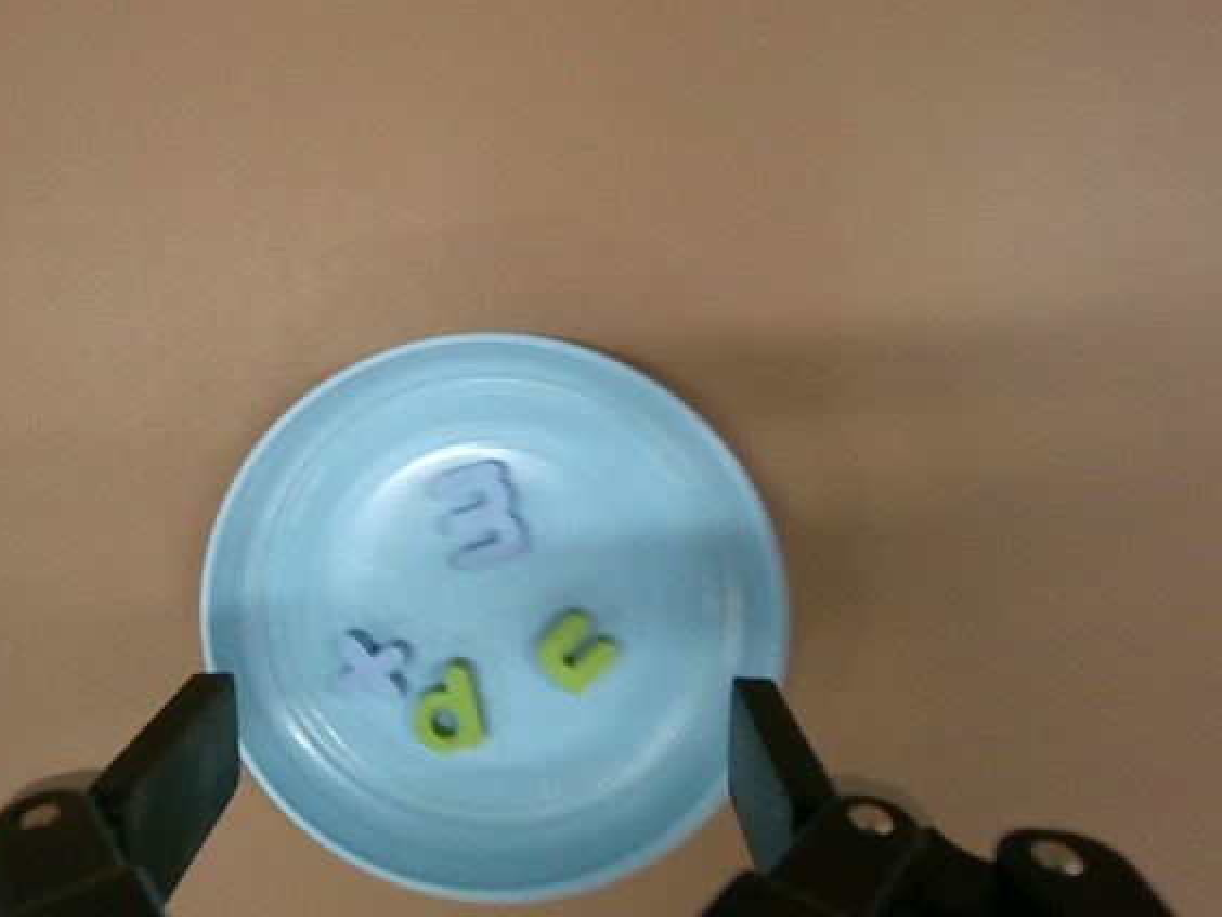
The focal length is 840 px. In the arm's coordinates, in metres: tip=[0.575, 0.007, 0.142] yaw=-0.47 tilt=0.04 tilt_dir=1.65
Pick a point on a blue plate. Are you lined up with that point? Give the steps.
Blue plate: at (492, 590)
Where the gripper would land: (516, 558)
Error right in the picture ≈ -0.008 m
Error up in the picture ≈ -0.013 m
Picture right, in the arm's axes = (cos(yaw), sin(yaw)) = (cos(-0.47), sin(-0.47)) = (0.892, -0.453)
Picture up, in the arm's axes = (-sin(yaw), cos(yaw)) = (0.453, 0.892)
Move = error right × picture right + error up × picture up = -0.008 × (0.892, -0.453) + (-0.013) × (0.453, 0.892) = (-0.013, -0.008) m
Goal = tip + move = (0.575, 0.007) + (-0.013, -0.008) = (0.562, -0.001) m
Length of the move = √((-0.013)² + (-0.008)²) = 0.015 m
Lined up (within 0.02 m)? 0.015 < 0.02, so yes
